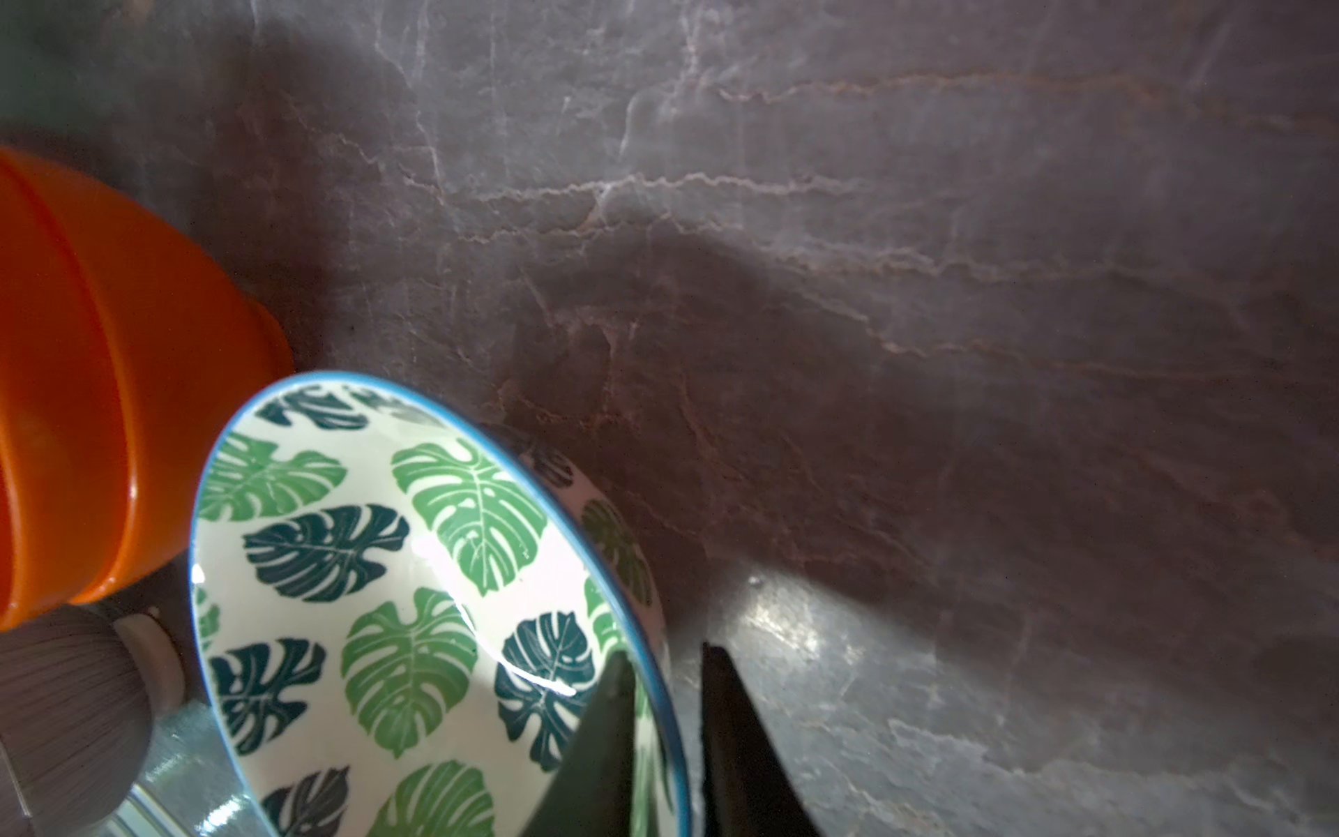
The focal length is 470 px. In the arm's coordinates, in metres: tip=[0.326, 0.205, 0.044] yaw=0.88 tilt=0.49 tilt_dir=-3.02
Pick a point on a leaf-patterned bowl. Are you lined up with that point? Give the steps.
Leaf-patterned bowl: at (415, 608)
Where the gripper would land: (706, 600)
Gap right in the image ≈ -0.085 m
Gap up in the image ≈ -0.012 m
Image right, in the arm's axes = (cos(yaw), sin(yaw)) = (cos(0.88), sin(0.88)) = (0.637, 0.771)
Image up, in the arm's axes = (-sin(yaw), cos(yaw)) = (-0.771, 0.637)
Move = gap right × image right + gap up × image up = -0.085 × (0.637, 0.771) + (-0.012) × (-0.771, 0.637) = (-0.045, -0.073) m
Target = tip + move = (0.326, 0.205) + (-0.045, -0.073) = (0.281, 0.132) m
Length of the move = √((-0.045)² + (-0.073)²) = 0.086 m
Lined up (within 0.02 m)? 0.086 ≥ 0.02, so no
